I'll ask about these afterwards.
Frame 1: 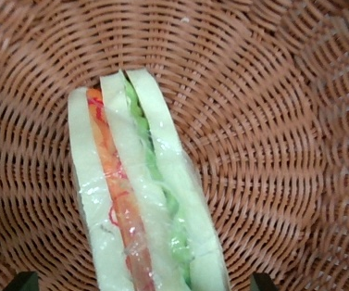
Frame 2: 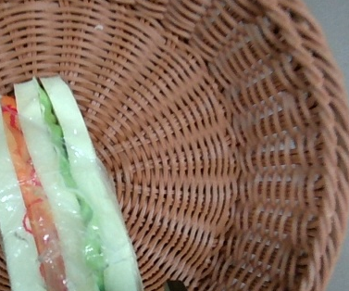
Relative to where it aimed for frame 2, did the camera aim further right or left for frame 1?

Left.

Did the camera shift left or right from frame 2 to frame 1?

Left.

